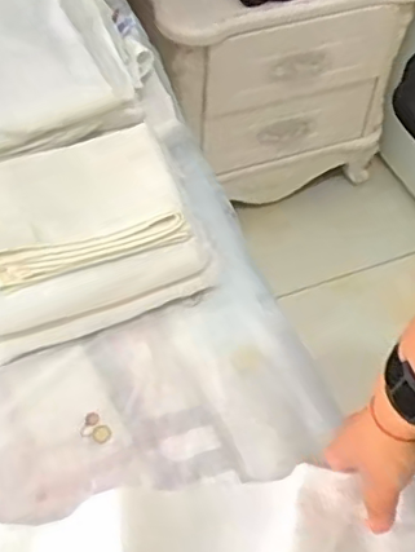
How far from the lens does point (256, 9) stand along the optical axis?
1.064 metres

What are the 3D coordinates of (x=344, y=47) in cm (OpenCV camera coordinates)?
(22.5, -37.5, 117.0)

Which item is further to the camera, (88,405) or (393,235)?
(393,235)

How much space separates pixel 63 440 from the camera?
62.8 cm

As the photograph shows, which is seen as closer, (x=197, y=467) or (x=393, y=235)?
(x=197, y=467)

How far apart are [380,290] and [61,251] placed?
87.8cm

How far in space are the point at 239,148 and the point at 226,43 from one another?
0.238 m

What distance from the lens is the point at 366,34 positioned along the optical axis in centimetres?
117.3

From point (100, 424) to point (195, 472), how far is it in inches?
3.62

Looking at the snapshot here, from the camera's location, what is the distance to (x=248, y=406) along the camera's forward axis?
0.655 m

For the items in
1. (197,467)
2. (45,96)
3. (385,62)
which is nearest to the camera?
(197,467)

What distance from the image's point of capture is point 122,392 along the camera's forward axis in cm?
64.3

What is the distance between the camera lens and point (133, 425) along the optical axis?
0.635 metres

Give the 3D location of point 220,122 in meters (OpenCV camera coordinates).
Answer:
(0.021, -0.253, 1.180)

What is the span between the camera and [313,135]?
132.4cm

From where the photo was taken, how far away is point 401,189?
4.780ft

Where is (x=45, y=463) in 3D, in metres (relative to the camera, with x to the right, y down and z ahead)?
(-0.136, 0.157, 0.619)

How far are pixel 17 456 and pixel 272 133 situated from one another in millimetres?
816

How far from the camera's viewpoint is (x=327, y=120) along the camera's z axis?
1.302 metres

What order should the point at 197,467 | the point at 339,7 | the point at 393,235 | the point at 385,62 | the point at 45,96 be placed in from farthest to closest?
the point at 393,235 → the point at 385,62 → the point at 339,7 → the point at 45,96 → the point at 197,467

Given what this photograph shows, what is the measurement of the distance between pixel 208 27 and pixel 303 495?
2.308 feet

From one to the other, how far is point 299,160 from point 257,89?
252mm

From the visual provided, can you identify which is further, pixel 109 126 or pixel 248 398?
pixel 109 126
